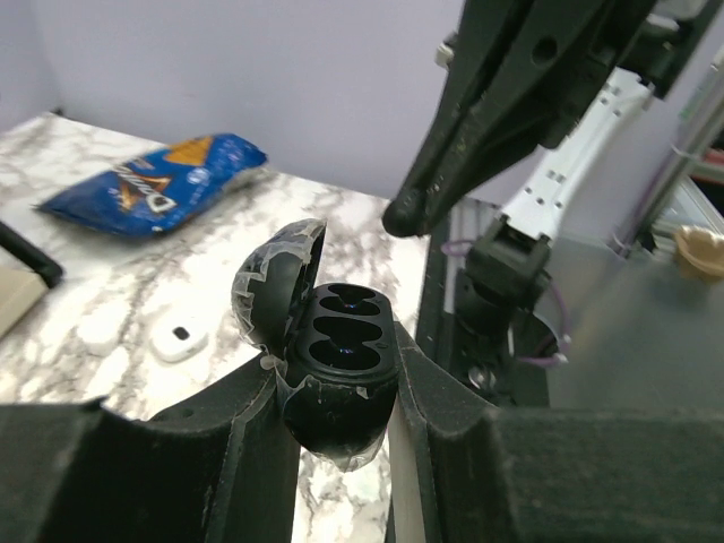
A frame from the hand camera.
The camera is separated from the spot at 252,332 by 3.6 inches.
The distance between the lens and the spot at 600,266 is 28.1 inches.
The depth of the spot at 459,450 is 1.3 inches.
The straight-line distance between the spot at 391,252 and the spot at 1,164 is 23.3 inches.
Measured in 3D, the distance from the spot at 325,80 to the spot at 252,332 is 27.1 inches.
